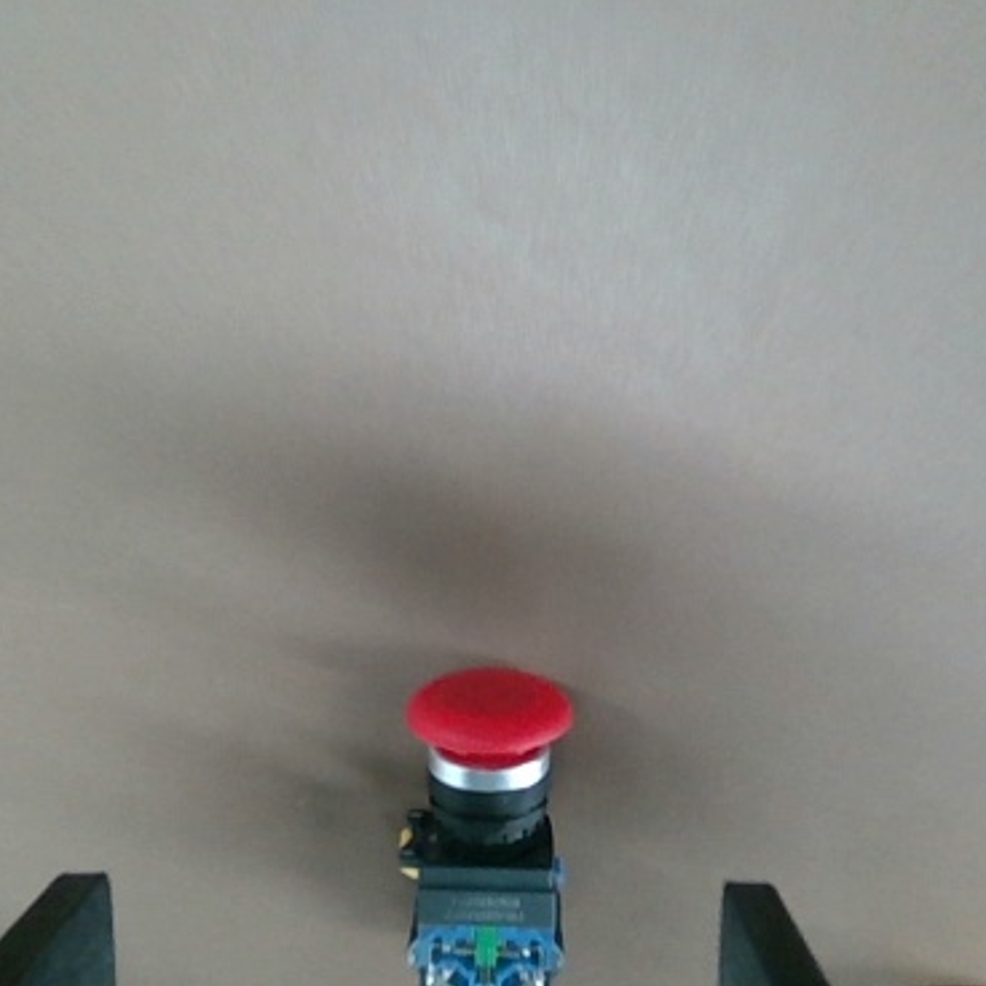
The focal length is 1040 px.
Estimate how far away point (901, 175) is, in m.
0.232
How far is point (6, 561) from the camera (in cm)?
26.1
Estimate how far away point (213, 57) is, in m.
0.236
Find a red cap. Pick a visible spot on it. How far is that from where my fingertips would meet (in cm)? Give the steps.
Where the fingertips would meet: at (426, 906), depth ~ 16.4 cm
Red cap: at (491, 719), depth ~ 23.1 cm
Forward = object depth - fingertip depth = 23.1 - 16.4 = 6.7 cm
Right of the fingertips ~ 1.0 cm
Down from the fingertips ~ -1.8 cm
Total distance = sqrt(forward**2 + right**2 + down**2) = sqrt(6.7**2 + 1.0**2 + (-1.8)**2) = 7.0 cm
